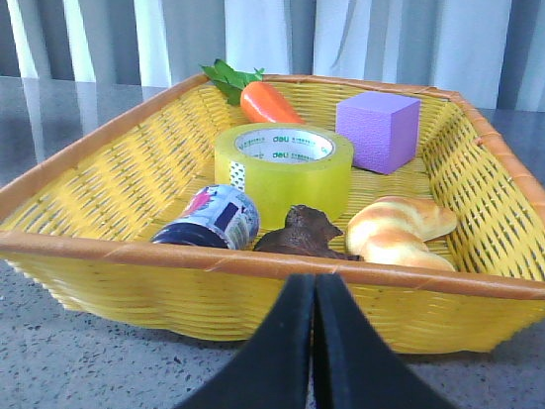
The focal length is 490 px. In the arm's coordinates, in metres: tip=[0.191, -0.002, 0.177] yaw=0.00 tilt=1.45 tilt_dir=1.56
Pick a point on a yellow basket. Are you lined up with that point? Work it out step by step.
Yellow basket: pixel (514, 187)
Where the gripper would land if lowered vertically: below the image
Offset right in the image ≈ 0.125 m
Offset up in the image ≈ 0.186 m
Image right, in the arm's axes = (cos(yaw), sin(yaw)) = (cos(0.00), sin(0.00)) = (1.000, 0.000)
Image up, in the arm's axes = (-sin(yaw), cos(yaw)) = (0.000, 1.000)
Move = offset right × image right + offset up × image up = 0.125 × (1.000, 0.000) + 0.186 × (0.000, 1.000) = (0.125, 0.186) m
Goal = tip + move = (0.191, -0.002) + (0.125, 0.186) = (0.316, 0.184) m
Length of the move = √(0.125² + 0.186²) = 0.224 m
Lined up (within 0.02 m)? 0.224 ≥ 0.02, so no
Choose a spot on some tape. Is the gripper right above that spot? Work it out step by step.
Tape: pixel (284, 169)
Where the gripper would land if lowered vertically: below the image
Offset right in the image ≈ -0.021 m
Offset up in the image ≈ 0.218 m
Image right, in the arm's axes = (cos(yaw), sin(yaw)) = (cos(0.00), sin(0.00)) = (1.000, 0.000)
Image up, in the arm's axes = (-sin(yaw), cos(yaw)) = (0.000, 1.000)
Move = offset right × image right + offset up × image up = -0.021 × (1.000, 0.000) + 0.218 × (0.000, 1.000) = (-0.021, 0.218) m
Goal = tip + move = (0.191, -0.002) + (-0.021, 0.218) = (0.170, 0.216) m
Length of the move = √((-0.021)² + 0.218²) = 0.219 m
Lined up (within 0.02 m)? 0.219 ≥ 0.02, so no
